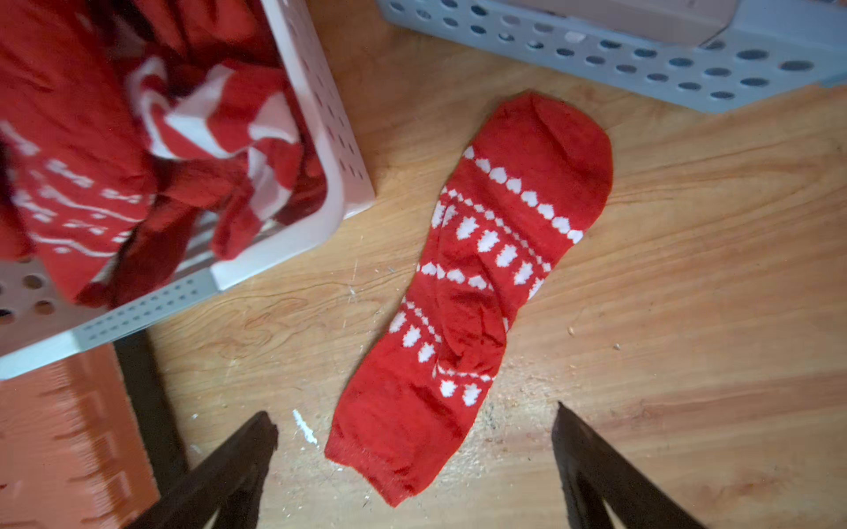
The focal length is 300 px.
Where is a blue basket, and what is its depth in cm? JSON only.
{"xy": [642, 69], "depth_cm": 13.8}
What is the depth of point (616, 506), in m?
0.07
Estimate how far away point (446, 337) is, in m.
0.17
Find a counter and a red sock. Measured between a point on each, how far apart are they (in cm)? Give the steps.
Counter: pixel (687, 320), depth ~ 17.5 cm
Red sock: pixel (477, 294), depth ~ 17.4 cm
Offset across the image ~ 12.5 cm
Depth offset = 17.5 - 17.4 = 0.1 cm
Distance = sqrt(offset across the image**2 + depth offset**2) = sqrt(12.5**2 + 0.1**2) = 12.5 cm
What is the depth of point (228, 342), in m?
0.22
